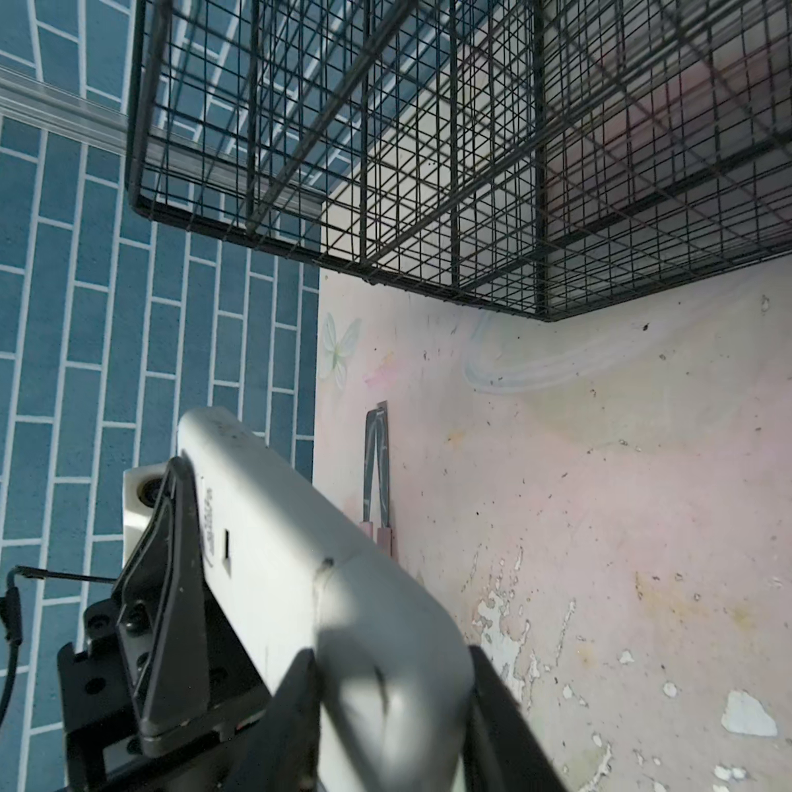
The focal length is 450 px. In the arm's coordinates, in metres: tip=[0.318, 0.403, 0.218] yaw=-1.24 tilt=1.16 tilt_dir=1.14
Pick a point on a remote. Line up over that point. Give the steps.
Remote: pixel (290, 569)
Where the gripper would land: (771, 590)
Offset right in the picture ≈ -0.009 m
Offset up in the picture ≈ 0.019 m
Picture right, in the arm's axes = (cos(yaw), sin(yaw)) = (cos(-1.24), sin(-1.24)) = (0.325, -0.946)
Picture up, in the arm's axes = (-sin(yaw), cos(yaw)) = (0.946, 0.325)
Move = offset right * picture right + offset up * picture up = -0.009 * (0.325, -0.946) + 0.019 * (0.946, 0.325) = (0.015, 0.015) m
Target = tip + move = (0.318, 0.403) + (0.015, 0.015) = (0.333, 0.418) m
Distance to move = sqrt(0.015^2 + 0.015^2) = 0.021 m
Lined up already (within 0.02 m)? 0.021 >= 0.02, so no
